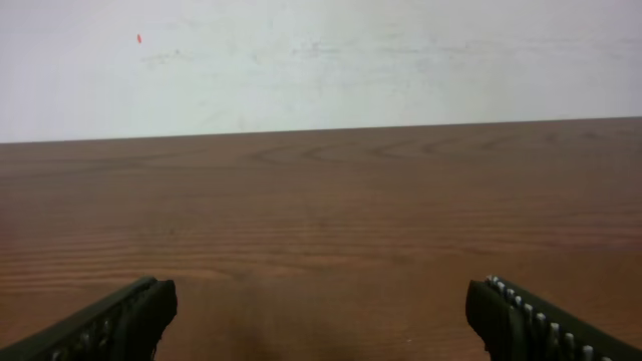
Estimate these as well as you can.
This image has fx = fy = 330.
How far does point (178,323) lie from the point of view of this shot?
~27.3cm.
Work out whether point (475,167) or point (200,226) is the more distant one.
Point (475,167).
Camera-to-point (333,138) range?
~59.0cm.
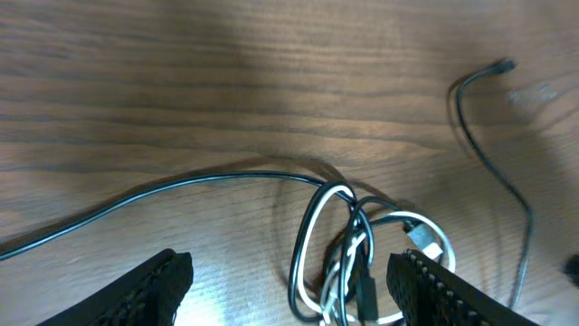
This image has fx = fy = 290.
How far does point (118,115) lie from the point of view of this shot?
~15.9cm.
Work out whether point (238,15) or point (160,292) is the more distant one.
Point (238,15).
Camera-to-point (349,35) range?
~22.2cm.
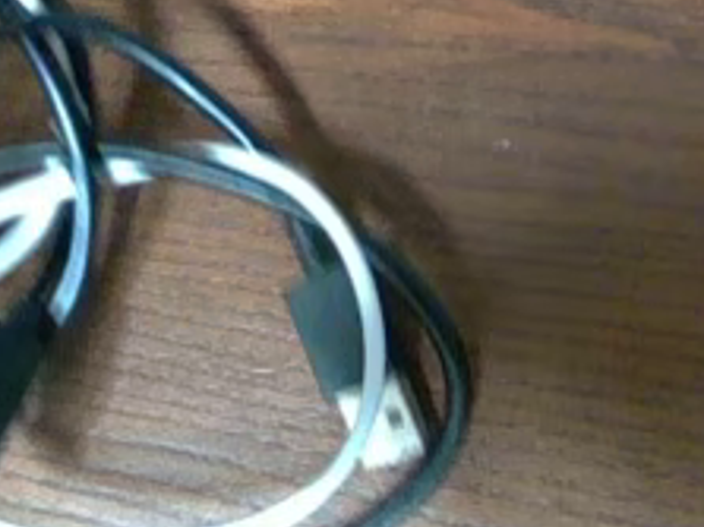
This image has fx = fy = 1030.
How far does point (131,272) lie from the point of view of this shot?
~18.8cm.
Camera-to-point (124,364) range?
~18.5cm.
